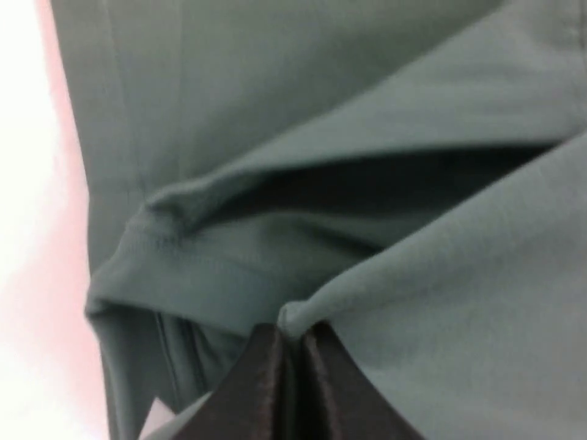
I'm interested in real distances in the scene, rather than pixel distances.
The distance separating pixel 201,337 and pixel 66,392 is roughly 3.5 inches.
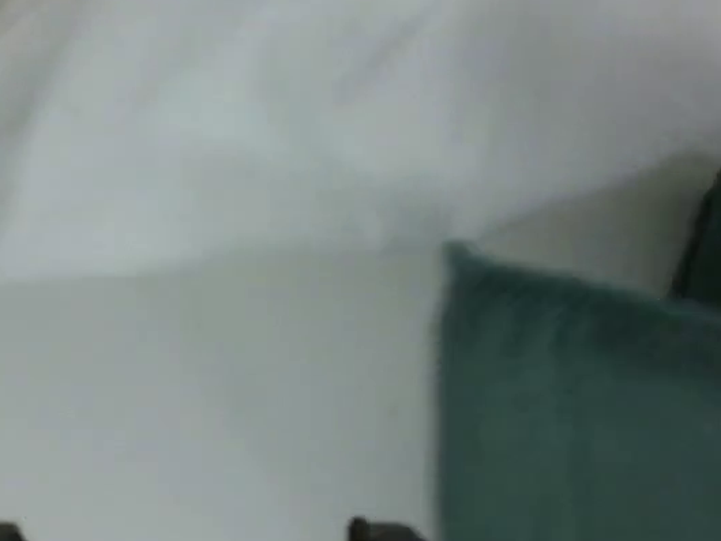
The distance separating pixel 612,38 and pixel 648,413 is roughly 2.3 inches.
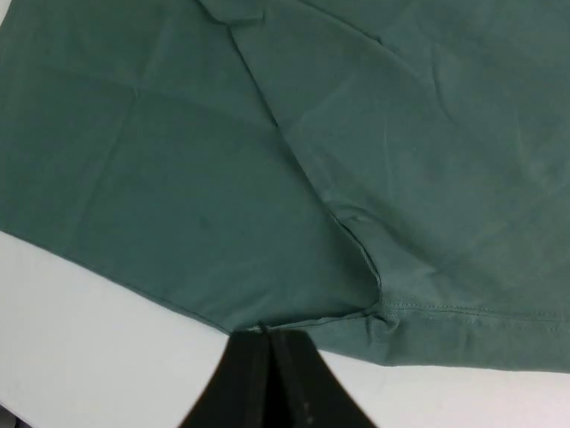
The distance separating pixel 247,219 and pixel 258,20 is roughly 5.0 inches.
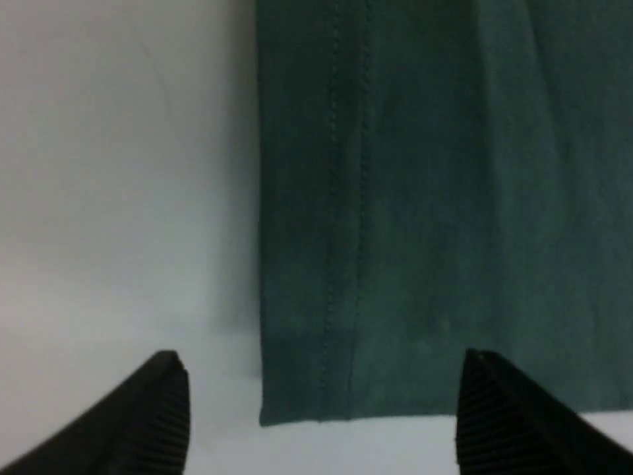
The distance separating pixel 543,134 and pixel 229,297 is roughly 3.0 inches.
